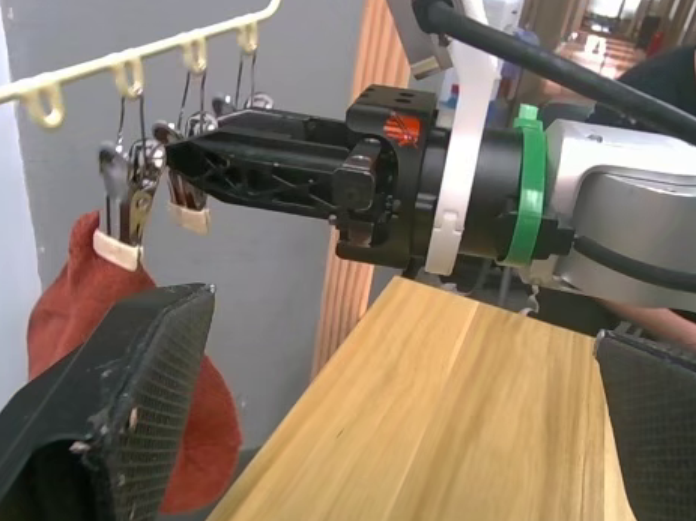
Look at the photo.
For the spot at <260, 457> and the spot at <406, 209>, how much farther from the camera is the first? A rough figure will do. 18 centimetres
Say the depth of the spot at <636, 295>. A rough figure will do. 20 centimetres
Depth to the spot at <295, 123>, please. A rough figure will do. 21 centimetres
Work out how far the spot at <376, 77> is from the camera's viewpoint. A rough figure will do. 45 centimetres
